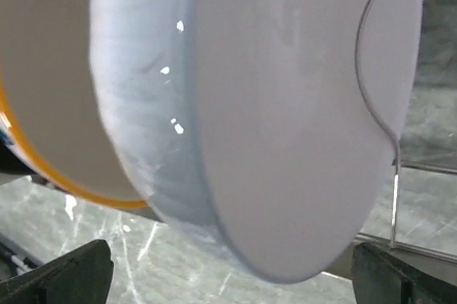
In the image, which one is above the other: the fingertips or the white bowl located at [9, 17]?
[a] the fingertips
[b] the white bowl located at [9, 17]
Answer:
[b]
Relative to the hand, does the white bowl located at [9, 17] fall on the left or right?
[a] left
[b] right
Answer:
[a]
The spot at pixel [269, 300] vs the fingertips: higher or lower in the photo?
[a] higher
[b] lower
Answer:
[b]
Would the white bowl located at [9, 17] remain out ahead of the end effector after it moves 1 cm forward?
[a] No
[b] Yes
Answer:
[b]
